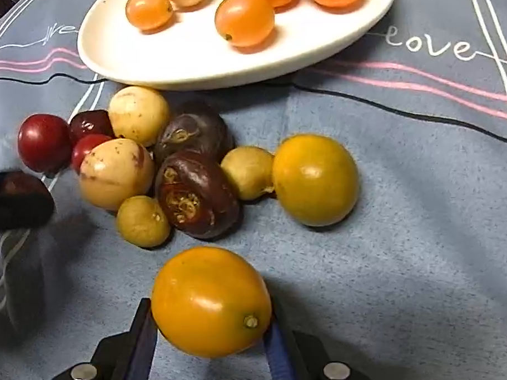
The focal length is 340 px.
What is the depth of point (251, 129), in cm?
18.8
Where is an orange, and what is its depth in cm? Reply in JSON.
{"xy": [211, 303], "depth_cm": 9.4}
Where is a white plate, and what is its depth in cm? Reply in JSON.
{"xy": [187, 55], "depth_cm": 22.4}
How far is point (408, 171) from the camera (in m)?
0.15
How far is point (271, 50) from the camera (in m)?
0.20
